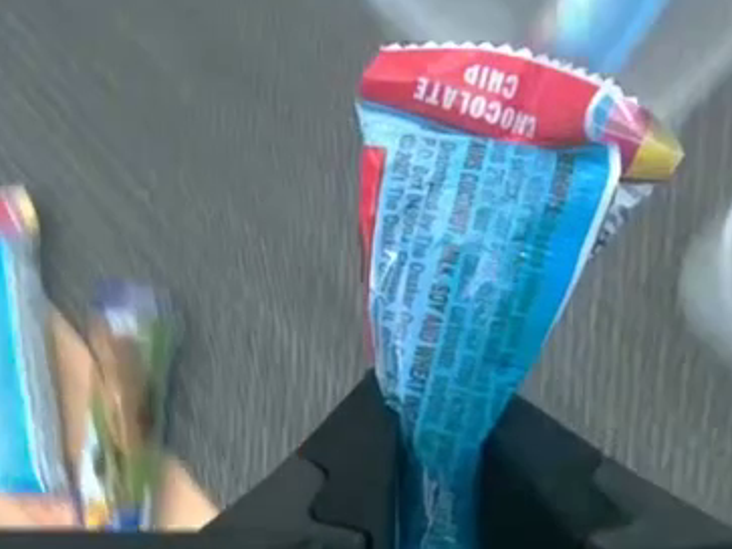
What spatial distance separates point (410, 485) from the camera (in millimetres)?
89

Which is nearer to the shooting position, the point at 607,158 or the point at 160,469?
the point at 607,158

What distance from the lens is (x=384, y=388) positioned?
0.091 m

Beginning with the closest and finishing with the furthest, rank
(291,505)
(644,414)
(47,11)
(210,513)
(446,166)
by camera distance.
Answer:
1. (291,505)
2. (446,166)
3. (644,414)
4. (210,513)
5. (47,11)

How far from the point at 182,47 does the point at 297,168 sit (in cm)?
7.5

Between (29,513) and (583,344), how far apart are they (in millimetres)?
235

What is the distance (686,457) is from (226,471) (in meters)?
0.168

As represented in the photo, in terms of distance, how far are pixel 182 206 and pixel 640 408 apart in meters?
0.191

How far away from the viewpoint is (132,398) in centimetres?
24.6

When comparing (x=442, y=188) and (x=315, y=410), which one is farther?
(x=315, y=410)

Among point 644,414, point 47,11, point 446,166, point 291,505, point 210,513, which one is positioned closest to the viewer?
point 291,505

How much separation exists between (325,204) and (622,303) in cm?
11.5

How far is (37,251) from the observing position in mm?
282

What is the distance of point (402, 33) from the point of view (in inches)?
10.22

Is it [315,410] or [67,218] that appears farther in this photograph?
[67,218]

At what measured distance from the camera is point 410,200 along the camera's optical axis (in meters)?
0.088

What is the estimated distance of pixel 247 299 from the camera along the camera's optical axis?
0.260 meters

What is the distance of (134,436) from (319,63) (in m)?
0.162

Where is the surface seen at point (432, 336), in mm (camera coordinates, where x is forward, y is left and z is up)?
(87, -9, -8)

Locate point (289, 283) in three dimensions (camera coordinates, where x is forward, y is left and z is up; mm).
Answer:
(257, 30, -4)

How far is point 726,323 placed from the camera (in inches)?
8.76

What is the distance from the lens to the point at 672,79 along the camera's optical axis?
235mm

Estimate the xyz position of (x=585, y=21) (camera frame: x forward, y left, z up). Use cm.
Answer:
(21.6, -7.1, 8.1)
